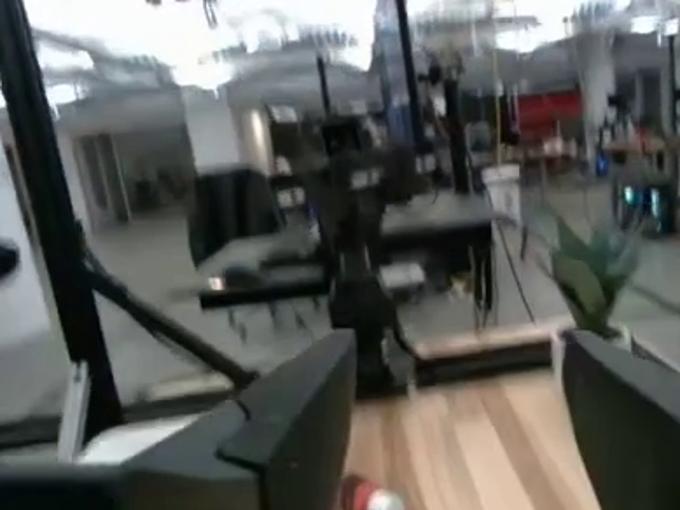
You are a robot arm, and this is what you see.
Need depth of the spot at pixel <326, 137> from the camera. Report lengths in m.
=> 0.63
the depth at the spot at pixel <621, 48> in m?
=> 4.42
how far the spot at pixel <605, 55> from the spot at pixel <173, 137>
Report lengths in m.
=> 3.51
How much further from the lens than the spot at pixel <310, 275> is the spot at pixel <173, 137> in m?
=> 3.15
